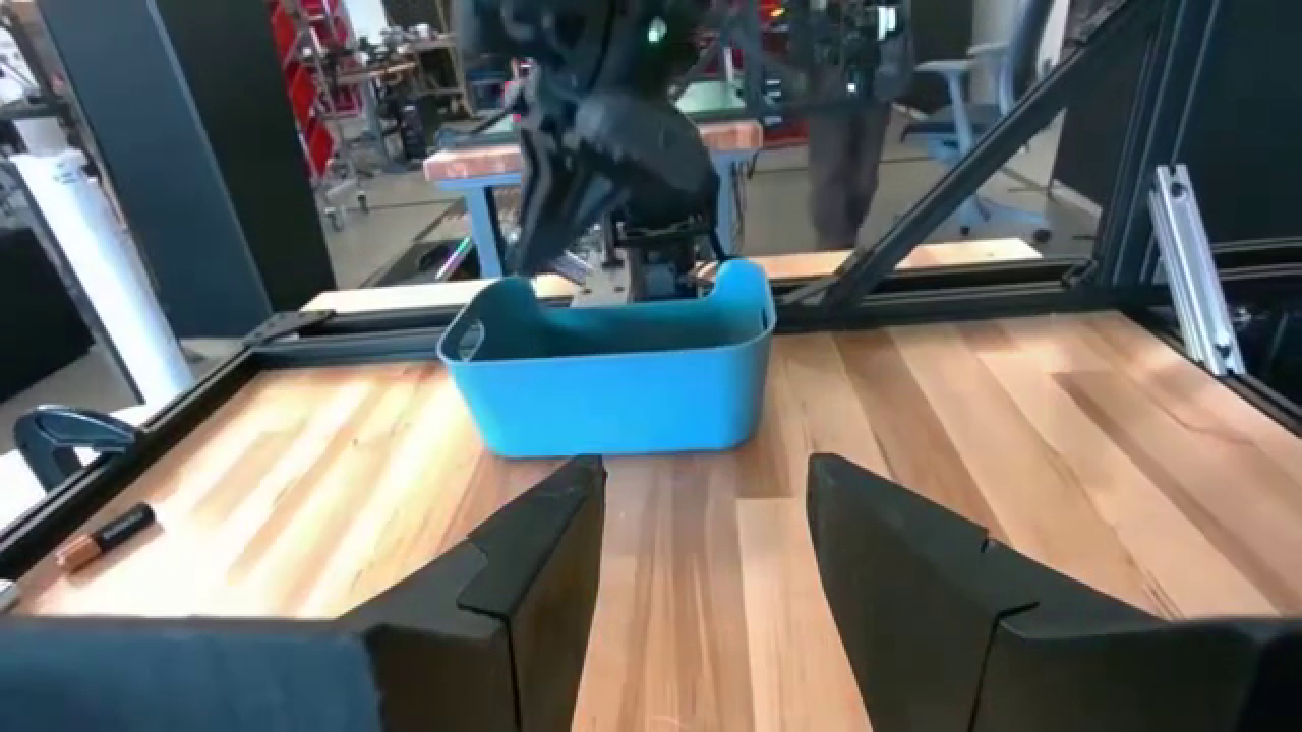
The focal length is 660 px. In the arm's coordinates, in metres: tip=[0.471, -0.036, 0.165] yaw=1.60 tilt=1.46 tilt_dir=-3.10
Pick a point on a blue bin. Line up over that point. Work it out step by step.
Blue bin: at (631, 379)
Spot straight below the gripper: below the picture
Gap right in the picture ≈ -0.034 m
Gap up in the picture ≈ 0.242 m
Picture right, in the arm's axes = (cos(yaw), sin(yaw)) = (cos(1.60), sin(1.60)) = (-0.029, 1.000)
Picture up, in the arm's axes = (-sin(yaw), cos(yaw)) = (-1.000, -0.029)
Move = gap right × picture right + gap up × picture up = -0.034 × (-0.029, 1.000) + 0.242 × (-1.000, -0.029) = (-0.241, -0.041) m
New position = tip + move = (0.471, -0.036) + (-0.241, -0.041) = (0.230, -0.077) m
Length of the move = √((-0.241)² + (-0.041)²) = 0.244 m
Lined up before the move (within 0.02 m)? 0.244 ≥ 0.02, so no
